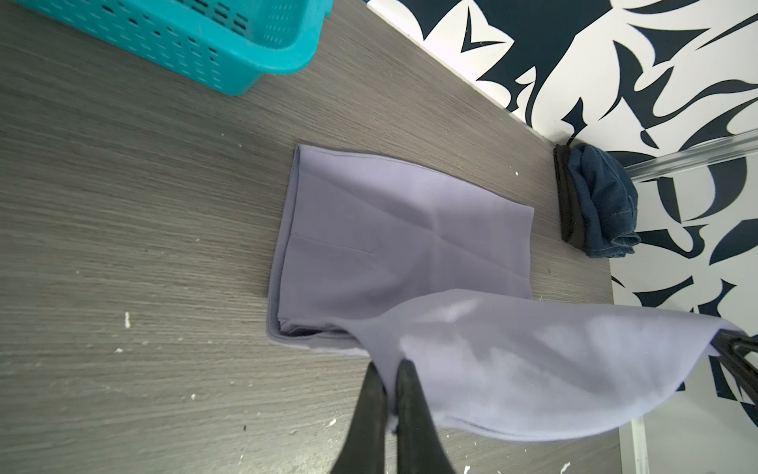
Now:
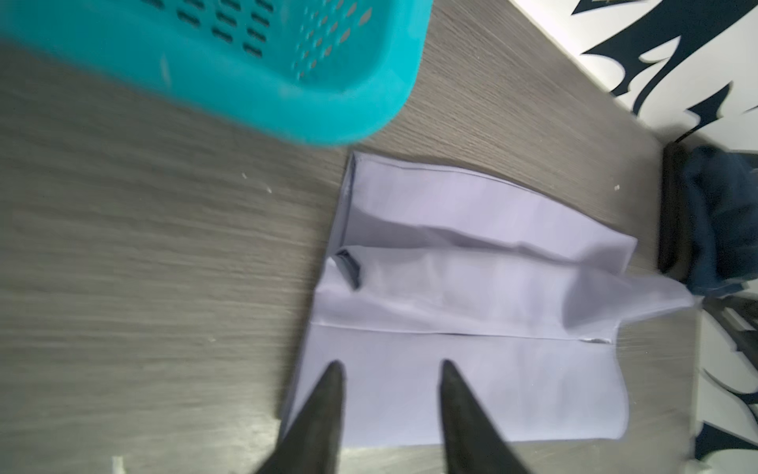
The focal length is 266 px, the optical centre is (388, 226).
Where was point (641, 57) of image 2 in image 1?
[516, 81]
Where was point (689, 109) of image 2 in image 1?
[563, 120]
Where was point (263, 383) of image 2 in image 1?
[235, 277]
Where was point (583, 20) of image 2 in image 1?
[470, 56]
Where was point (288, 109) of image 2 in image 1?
[251, 52]
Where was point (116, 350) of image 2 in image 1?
[130, 237]
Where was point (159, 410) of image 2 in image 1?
[158, 283]
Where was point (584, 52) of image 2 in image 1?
[477, 79]
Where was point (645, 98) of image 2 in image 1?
[531, 112]
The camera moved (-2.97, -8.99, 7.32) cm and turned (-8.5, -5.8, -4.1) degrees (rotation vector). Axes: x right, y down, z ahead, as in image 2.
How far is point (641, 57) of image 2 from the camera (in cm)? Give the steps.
Same point in image 1: (516, 81)
Lens distortion: small, but non-square pixels can throw off triangulation
Depth by eye ≈ 34.2 cm
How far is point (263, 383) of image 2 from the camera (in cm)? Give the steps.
Same point in image 1: (235, 277)
Lens distortion: small, but non-square pixels can throw off triangulation
Depth by eye ≈ 15.7 cm
